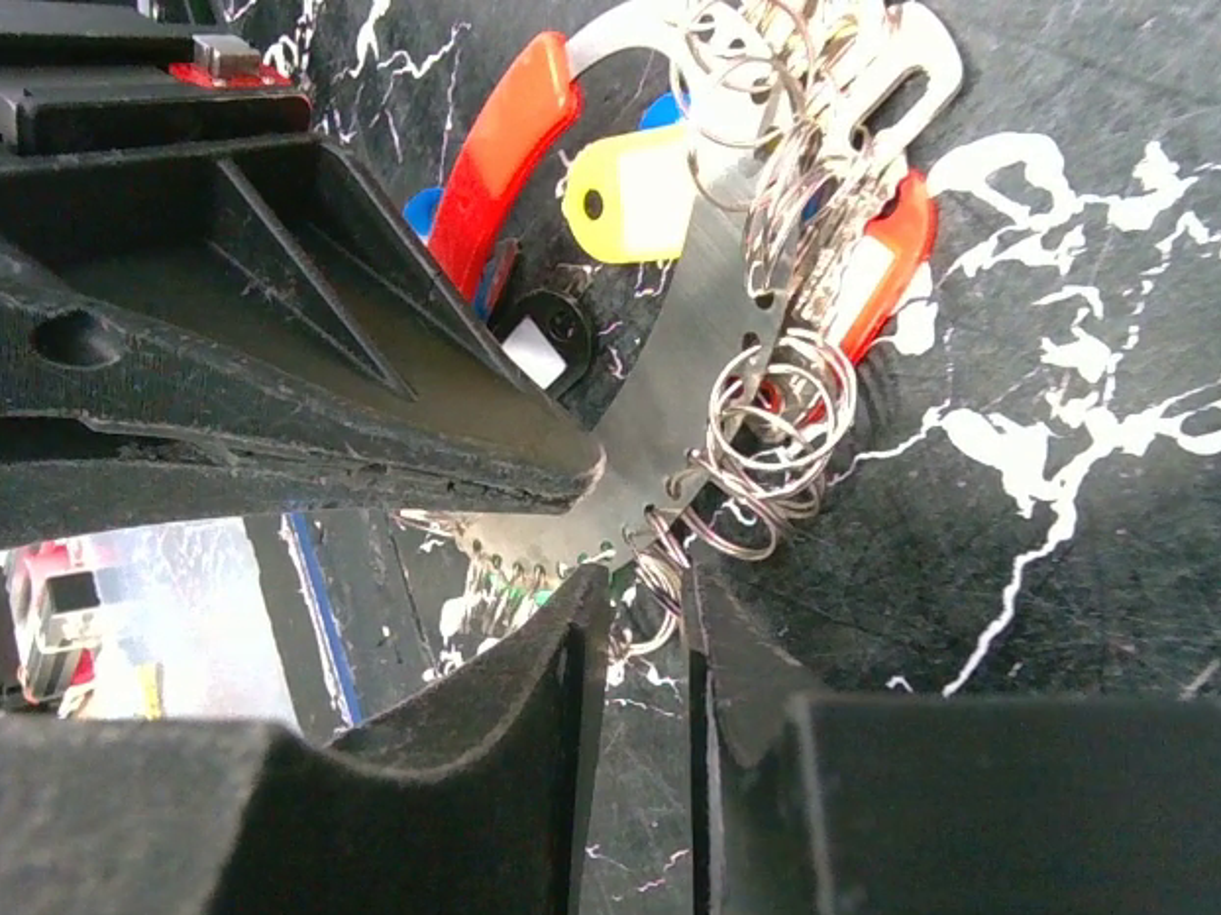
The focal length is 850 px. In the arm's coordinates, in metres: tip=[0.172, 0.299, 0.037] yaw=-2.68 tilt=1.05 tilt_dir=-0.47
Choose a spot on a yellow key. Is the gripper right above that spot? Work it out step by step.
Yellow key: pixel (629, 201)
Spot straight below the gripper: (729, 561)
Gap right in the picture ≈ -0.008 m
Gap up in the picture ≈ 0.067 m
Picture right, in the arm's axes = (cos(yaw), sin(yaw)) = (cos(-2.68), sin(-2.68)) = (-0.895, -0.445)
Picture up, in the arm's axes = (-sin(yaw), cos(yaw)) = (0.445, -0.895)
Move = gap right × picture right + gap up × picture up = -0.008 × (-0.895, -0.445) + 0.067 × (0.445, -0.895) = (0.037, -0.056) m
Goal = tip + move = (0.172, 0.299) + (0.037, -0.056) = (0.209, 0.243) m
Distance to move = √(0.037² + (-0.056)²) = 0.067 m
Lined up (within 0.02 m)? 0.067 ≥ 0.02, so no
